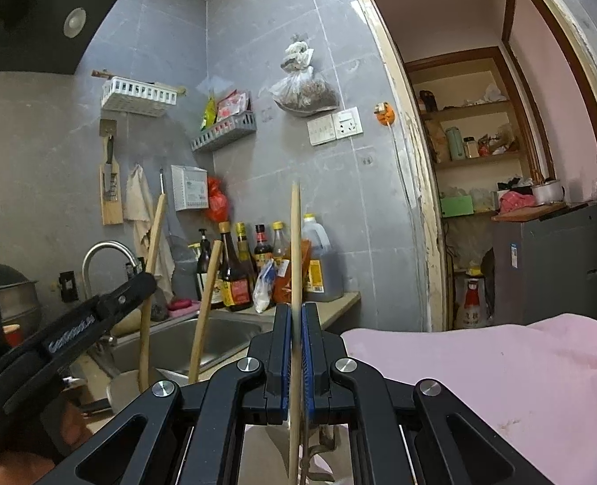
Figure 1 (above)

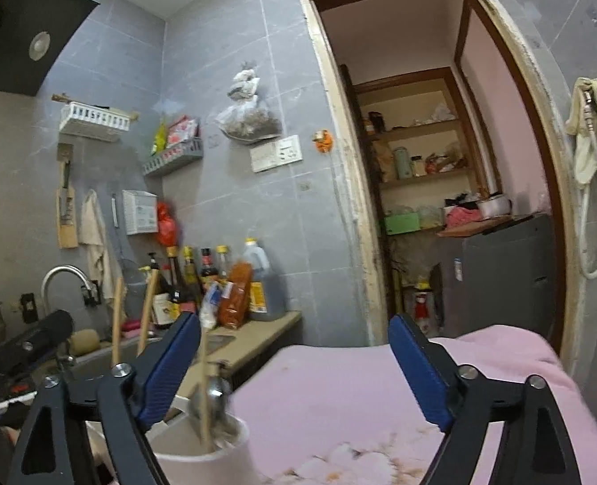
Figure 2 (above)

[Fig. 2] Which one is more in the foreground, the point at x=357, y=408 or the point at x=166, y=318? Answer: point at x=357, y=408
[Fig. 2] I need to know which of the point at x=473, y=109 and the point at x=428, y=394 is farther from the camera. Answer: point at x=473, y=109
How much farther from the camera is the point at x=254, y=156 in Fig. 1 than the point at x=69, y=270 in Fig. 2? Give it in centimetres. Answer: 47.5
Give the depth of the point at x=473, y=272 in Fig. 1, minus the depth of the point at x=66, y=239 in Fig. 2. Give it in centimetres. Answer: 96.9
